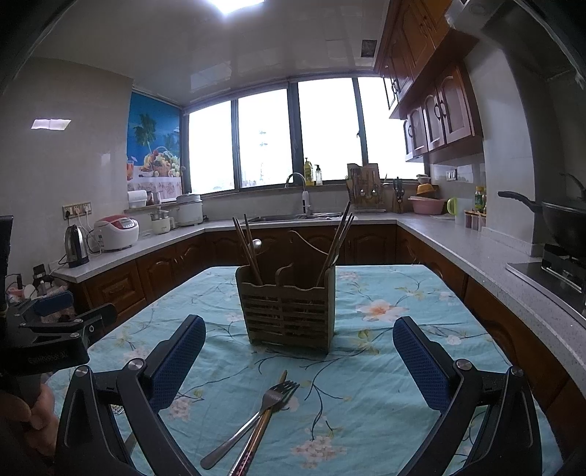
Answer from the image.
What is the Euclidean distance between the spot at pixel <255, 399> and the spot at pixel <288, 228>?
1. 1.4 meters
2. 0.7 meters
1
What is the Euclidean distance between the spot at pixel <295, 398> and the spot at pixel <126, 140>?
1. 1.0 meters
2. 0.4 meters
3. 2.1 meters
3
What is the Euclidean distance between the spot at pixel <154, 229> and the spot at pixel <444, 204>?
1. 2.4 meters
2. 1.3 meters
1
